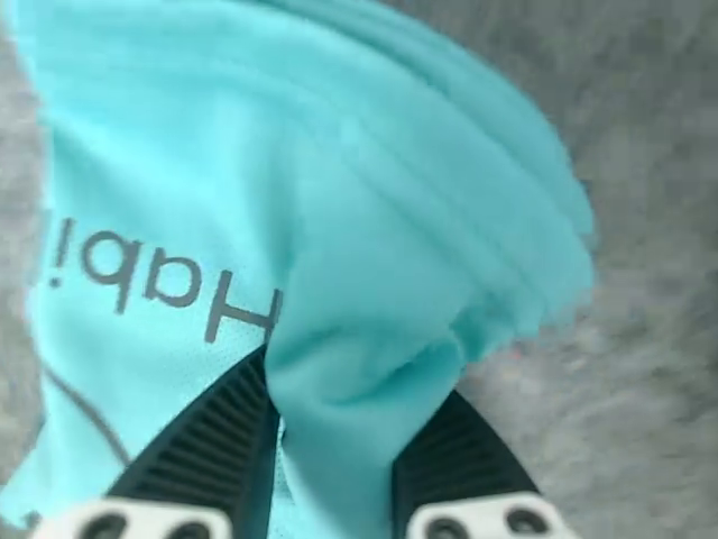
Report the depth value at the spot at pixel <422, 505>. Use meters.
Answer: Roughly 0.082 metres from the viewpoint.
what's the real distance the spot at pixel <636, 154> to the spot at pixel <633, 64>
Use meters.
Answer: I'd say 0.022 metres.
Let me know the depth of the spot at pixel <434, 411>. Use meters.
Answer: Roughly 0.104 metres.
Can you tell how far the spot at pixel <379, 458> is from the camera? Use meters.
Answer: Roughly 0.097 metres from the viewpoint.
What is the depth value of the spot at pixel <633, 64>? Use meters.
Answer: Depth: 0.126 metres.
